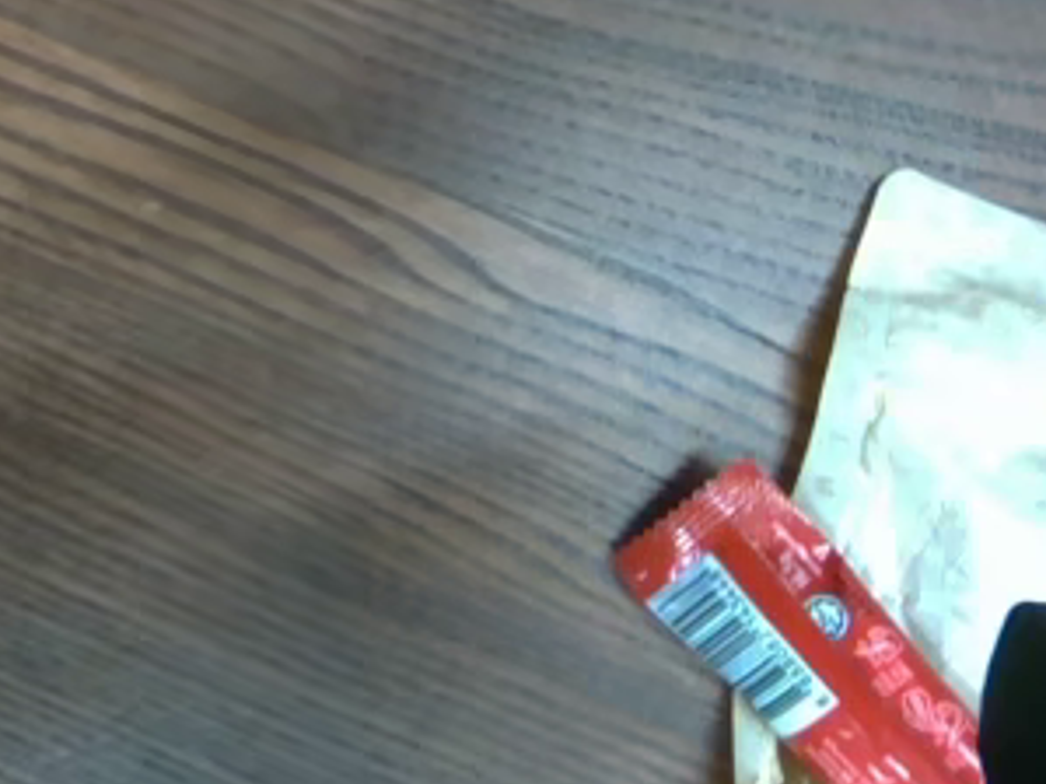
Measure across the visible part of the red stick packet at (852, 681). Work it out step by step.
Physical span ≈ 2.8 cm
Opposite edges: (787, 743), (902, 635)
Apparent span = sqrt((902 - 787)^2 + (743 - 635)^2) = 158 px
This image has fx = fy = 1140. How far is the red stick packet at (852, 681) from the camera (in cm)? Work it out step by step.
Depth = focal length * physical span / apparent span = 1140 * 2.8 / 158 = 20.2 cm
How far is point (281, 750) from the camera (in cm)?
21.9
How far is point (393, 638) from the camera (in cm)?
21.9
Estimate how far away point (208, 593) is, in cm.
22.1
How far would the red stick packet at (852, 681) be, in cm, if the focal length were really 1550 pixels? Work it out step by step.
Depth = focal length * physical span / apparent span = 1550 * 2.8 / 158 = 27.5 cm
